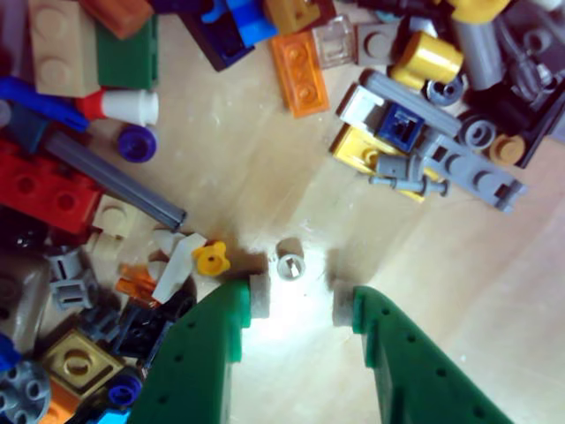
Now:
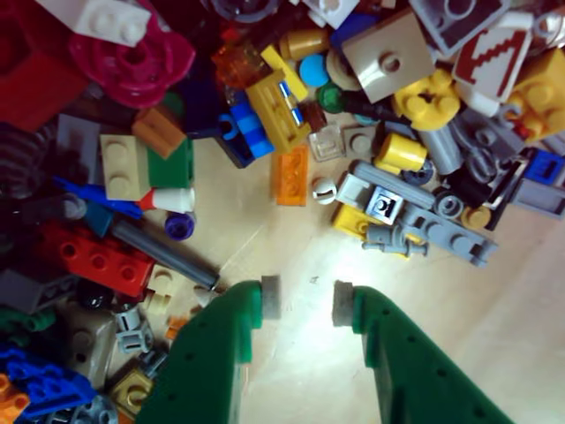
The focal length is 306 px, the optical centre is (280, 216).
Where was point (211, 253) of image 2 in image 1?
[177, 184]
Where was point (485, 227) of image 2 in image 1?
[516, 164]
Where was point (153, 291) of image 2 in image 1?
[100, 230]
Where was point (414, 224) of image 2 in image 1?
[433, 156]
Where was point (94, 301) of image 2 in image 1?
[20, 240]
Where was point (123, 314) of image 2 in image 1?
[59, 258]
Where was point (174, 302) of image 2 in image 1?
[127, 245]
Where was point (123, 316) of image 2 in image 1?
[59, 261]
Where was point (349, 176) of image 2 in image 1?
[359, 89]
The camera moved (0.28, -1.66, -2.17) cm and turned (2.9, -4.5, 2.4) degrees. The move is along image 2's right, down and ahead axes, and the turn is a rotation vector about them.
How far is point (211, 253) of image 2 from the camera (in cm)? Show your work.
Match in image 1: (177, 184)
Lens distortion: small
With the camera's turn undone = (177, 184) rotated by (-2.9, 4.5, -2.4) degrees = (203, 204)
Disparity in y = 204 − 253 = -49 px
Pixels from centre = 204 − 216 = -12 px
Depth = (focal length × move down − pixels from centre × move ahead) / disparity = (306 × (-1.66) − (-12) × (-2.17)) / (-49) = (-507.96 − 26.04) / (-49) = -534 / (-49) = 10.9 cm
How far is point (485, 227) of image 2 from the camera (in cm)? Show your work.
Match in image 1: (516, 164)
Lens distortion: small
With the camera's turn undone = (516, 164) rotated by (-2.9, 4.5, -2.4) degrees = (552, 166)
Disparity in x = 552 − 485 = 67 px
Pixels from centre = 552 − 280 = 272 px
Depth = (focal length × move right − pixels from centre × move ahead) / disparity = (306 × 0.28 − 272 × (-2.17)) / 67 = (85.68 − (-590.24)) / 67 = 675.92 / 67 = 10.1 cm
